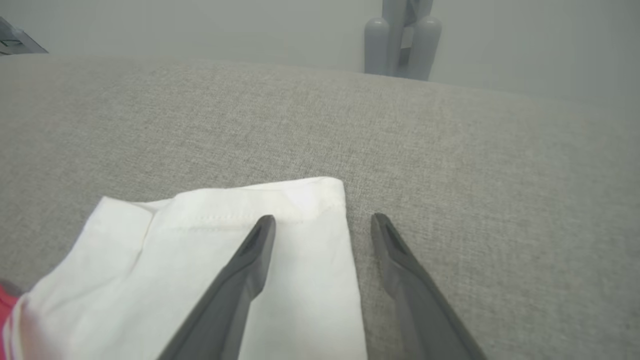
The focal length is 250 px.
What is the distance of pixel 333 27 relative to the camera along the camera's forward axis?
15.71 inches

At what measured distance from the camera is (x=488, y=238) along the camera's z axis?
0.116 m

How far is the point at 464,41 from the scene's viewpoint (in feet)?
1.193

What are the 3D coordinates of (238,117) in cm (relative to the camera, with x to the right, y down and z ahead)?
(-5.8, -4.4, 17.6)

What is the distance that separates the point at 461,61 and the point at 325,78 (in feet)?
1.047

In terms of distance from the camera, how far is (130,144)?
0.171 metres

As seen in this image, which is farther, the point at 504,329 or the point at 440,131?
the point at 440,131

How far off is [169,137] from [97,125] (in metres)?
0.073

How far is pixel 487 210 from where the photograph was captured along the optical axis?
4.89 inches

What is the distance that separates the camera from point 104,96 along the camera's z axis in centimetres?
21.1

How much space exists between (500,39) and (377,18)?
18.0 centimetres

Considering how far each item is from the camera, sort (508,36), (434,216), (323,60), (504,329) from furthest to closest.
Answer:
1. (323,60)
2. (508,36)
3. (434,216)
4. (504,329)

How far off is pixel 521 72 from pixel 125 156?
0.517m

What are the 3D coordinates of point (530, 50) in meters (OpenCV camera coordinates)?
(0.305, -0.184, 0.343)

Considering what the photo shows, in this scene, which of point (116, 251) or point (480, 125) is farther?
point (480, 125)

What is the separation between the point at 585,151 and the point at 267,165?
0.630 ft

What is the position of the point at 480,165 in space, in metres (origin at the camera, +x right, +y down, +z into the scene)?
(0.091, -0.007, 0.138)

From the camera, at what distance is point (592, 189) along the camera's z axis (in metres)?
0.128

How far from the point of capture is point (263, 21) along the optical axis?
0.425 metres

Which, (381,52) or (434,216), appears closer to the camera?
(434,216)

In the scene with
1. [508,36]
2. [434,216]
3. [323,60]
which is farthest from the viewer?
[323,60]

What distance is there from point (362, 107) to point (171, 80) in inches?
6.60

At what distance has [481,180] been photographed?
0.438 feet
